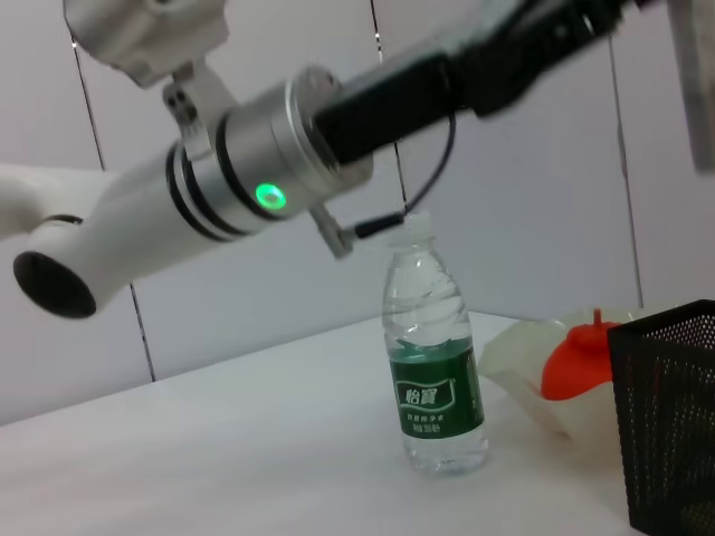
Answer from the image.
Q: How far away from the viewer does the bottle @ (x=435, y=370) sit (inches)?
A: Looks like 17 in.
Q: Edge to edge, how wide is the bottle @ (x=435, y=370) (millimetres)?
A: Looks like 56 mm.
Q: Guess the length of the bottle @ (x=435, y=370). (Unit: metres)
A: Approximately 0.16 m.
